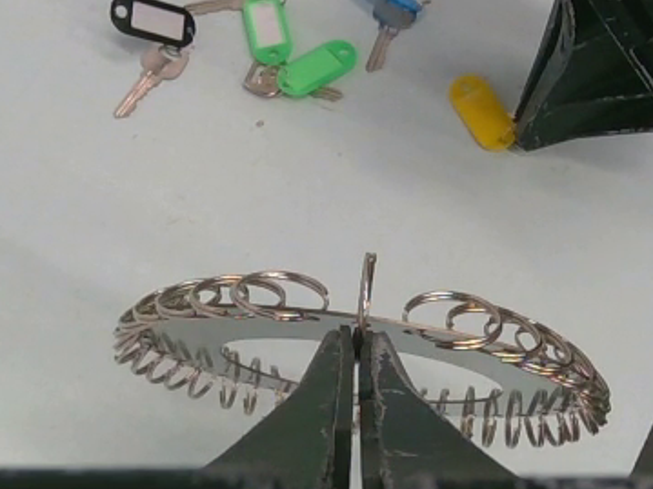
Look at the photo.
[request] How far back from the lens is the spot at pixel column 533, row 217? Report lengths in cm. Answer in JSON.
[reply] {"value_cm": 36.3}
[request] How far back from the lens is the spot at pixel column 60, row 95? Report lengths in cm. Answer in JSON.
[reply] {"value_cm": 40.0}
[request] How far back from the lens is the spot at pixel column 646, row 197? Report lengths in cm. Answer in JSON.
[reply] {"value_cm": 36.5}
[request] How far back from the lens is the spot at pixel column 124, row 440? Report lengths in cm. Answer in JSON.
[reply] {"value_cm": 33.5}
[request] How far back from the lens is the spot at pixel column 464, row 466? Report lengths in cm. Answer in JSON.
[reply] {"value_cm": 8.0}
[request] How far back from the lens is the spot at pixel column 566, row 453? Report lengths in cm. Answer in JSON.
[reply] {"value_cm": 32.3}
